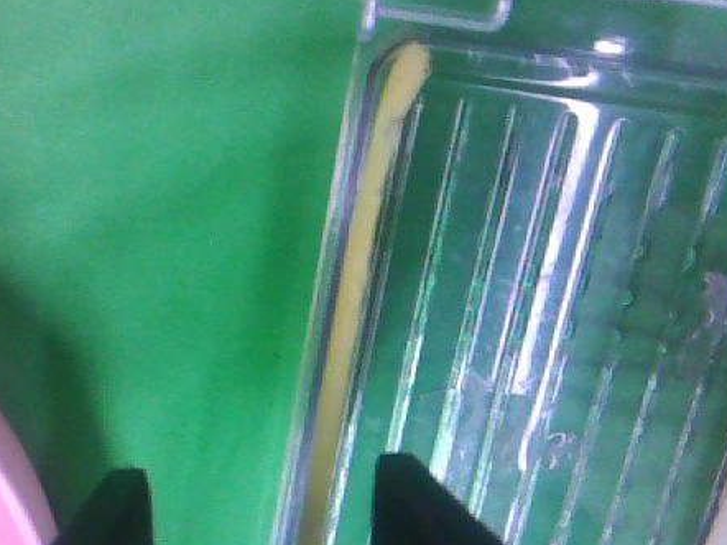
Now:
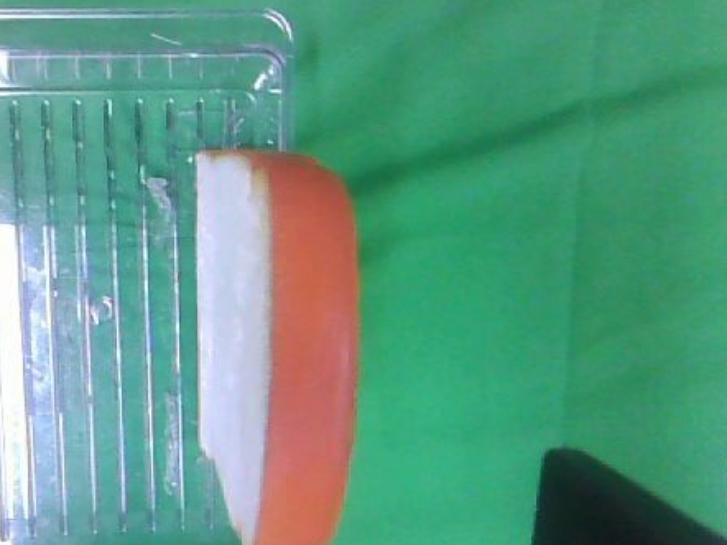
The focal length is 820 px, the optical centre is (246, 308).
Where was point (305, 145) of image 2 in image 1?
out of view
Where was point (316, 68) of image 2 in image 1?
out of view
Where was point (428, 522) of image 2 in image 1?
out of view
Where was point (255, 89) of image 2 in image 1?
out of view
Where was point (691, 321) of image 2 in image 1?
out of view
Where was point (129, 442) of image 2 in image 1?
out of view
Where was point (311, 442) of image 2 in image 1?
out of view
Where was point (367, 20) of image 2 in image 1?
out of view
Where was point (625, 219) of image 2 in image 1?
out of view
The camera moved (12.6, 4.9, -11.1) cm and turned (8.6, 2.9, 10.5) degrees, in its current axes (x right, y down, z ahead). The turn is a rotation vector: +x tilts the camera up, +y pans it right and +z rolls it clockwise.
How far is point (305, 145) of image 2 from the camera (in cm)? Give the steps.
Same point in image 1: out of view, so can't triangulate
Depth by eye: about 30.3 cm
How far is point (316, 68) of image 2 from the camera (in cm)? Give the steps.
Same point in image 1: out of view, so can't triangulate
Depth by eye: about 30.0 cm
